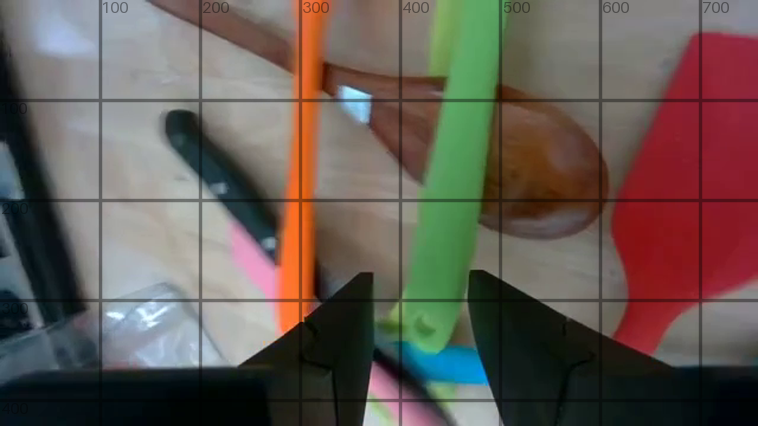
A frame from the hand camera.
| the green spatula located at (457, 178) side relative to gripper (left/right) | right |
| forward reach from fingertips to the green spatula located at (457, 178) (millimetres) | 6 |
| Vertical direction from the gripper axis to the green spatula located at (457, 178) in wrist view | up |
